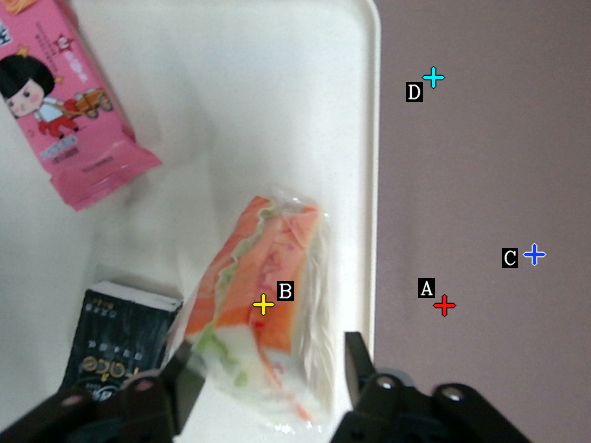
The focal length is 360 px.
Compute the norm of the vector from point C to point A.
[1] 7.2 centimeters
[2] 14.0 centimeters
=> 1
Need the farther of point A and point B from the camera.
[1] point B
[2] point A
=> 2
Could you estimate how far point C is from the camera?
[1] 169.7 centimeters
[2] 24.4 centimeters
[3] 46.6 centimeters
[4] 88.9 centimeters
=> 2
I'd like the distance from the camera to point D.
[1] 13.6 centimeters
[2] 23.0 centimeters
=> 2
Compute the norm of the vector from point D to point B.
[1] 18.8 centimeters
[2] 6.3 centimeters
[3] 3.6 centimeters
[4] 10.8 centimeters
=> 1
